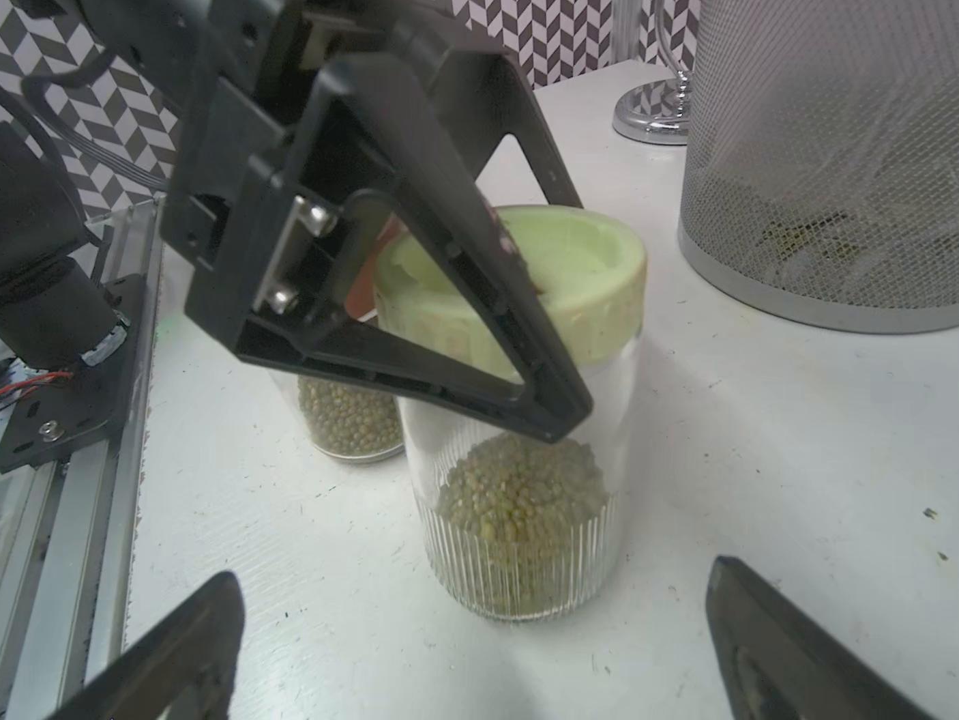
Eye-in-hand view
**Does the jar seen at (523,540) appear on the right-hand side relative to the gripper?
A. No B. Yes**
B

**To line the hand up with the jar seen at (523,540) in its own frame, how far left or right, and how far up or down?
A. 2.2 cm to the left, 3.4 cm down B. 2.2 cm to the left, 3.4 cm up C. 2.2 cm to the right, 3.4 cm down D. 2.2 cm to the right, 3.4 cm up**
C

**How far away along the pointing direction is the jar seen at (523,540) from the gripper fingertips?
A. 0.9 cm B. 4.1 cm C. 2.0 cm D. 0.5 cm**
B

